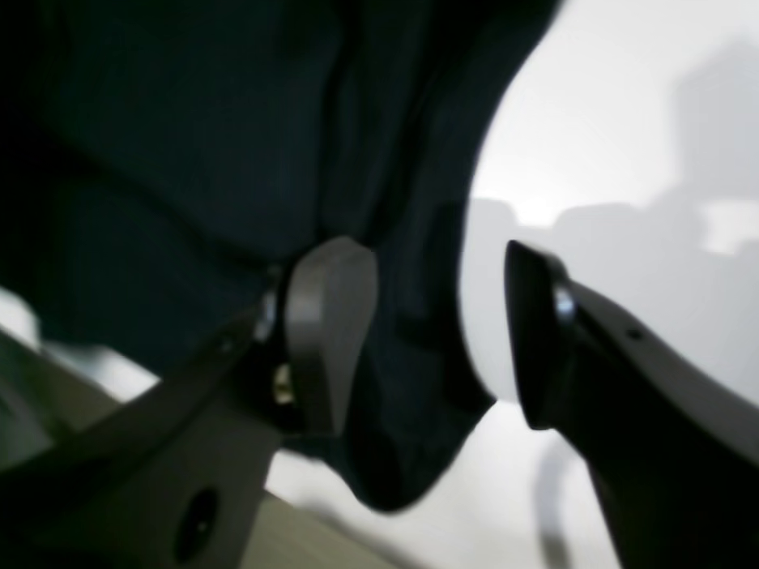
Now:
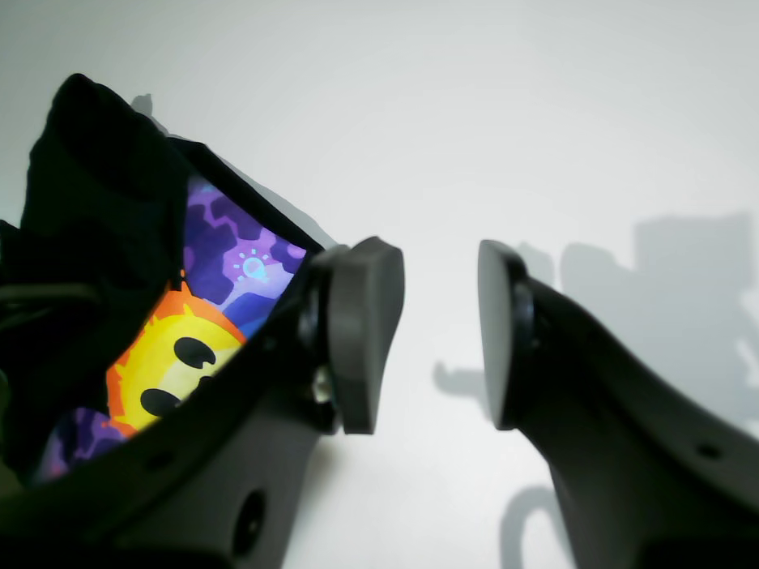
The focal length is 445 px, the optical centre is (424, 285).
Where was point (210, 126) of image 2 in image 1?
out of view
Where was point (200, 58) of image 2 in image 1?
out of view
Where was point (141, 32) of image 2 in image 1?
out of view
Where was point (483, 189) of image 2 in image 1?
out of view
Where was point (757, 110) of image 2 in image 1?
out of view
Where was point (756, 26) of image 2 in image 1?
out of view
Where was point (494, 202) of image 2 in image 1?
out of view
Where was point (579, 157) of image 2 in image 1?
out of view
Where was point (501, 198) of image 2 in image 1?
out of view
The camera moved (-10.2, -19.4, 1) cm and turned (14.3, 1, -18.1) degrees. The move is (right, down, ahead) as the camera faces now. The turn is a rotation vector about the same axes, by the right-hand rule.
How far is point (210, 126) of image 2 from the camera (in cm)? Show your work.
In image 1: out of view, so can't triangulate
Depth ≈ 30.2 cm
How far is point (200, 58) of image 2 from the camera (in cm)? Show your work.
In image 1: out of view, so can't triangulate
Depth ≈ 31.8 cm
